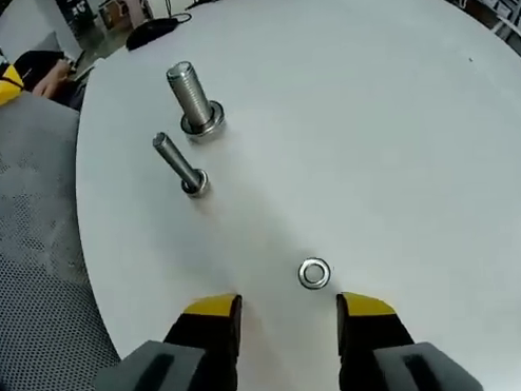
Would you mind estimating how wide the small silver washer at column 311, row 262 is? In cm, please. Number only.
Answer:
1.9
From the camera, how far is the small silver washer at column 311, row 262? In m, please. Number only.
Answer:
0.135
